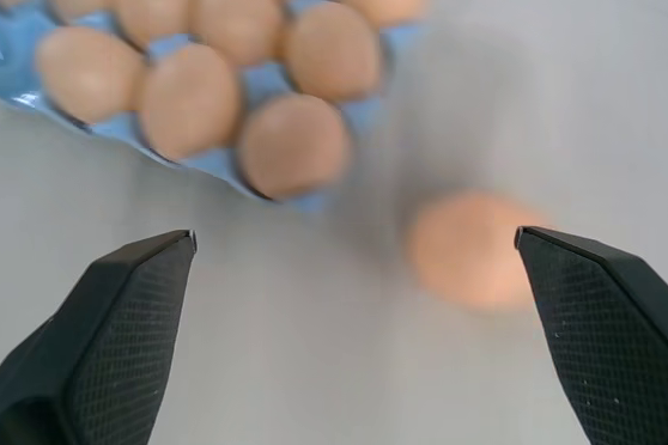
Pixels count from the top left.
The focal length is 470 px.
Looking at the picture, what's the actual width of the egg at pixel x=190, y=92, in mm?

My estimate is 40mm.

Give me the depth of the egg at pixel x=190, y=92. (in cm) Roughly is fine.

Estimated at 18cm.

